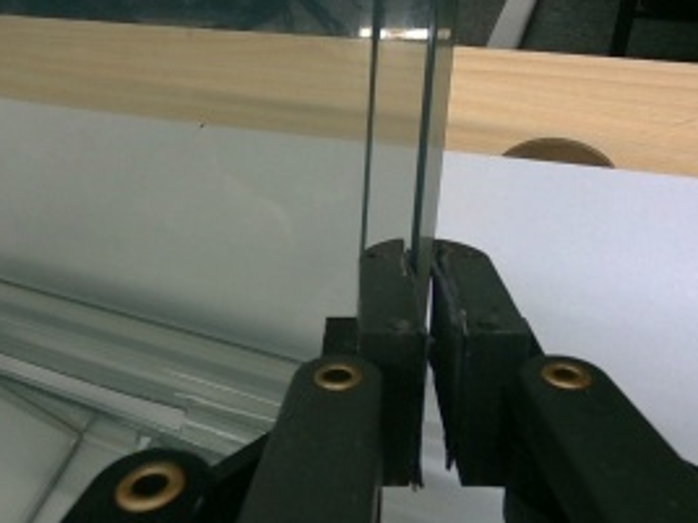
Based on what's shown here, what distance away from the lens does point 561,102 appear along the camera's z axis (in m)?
0.25

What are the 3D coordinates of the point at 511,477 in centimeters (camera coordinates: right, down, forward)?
(2.2, 2.9, 7.6)

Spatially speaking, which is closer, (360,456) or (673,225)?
(360,456)

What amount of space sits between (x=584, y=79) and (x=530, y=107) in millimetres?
32

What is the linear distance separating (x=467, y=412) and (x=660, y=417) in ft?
0.30

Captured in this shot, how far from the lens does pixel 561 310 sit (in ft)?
0.54

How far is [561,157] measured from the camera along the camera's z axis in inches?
9.11

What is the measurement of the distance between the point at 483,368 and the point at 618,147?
7.45 inches

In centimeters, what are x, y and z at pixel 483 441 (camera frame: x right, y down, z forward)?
(1.9, 2.5, 7.9)

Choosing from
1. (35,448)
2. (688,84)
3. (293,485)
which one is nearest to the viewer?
(293,485)

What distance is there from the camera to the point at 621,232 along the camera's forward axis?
175mm

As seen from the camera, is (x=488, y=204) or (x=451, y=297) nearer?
(x=451, y=297)

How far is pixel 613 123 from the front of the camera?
0.779ft

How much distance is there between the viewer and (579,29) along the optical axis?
1.28m

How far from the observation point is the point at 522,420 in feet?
0.23

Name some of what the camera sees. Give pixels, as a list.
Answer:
- lid (118, 204)

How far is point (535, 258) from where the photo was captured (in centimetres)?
17.6
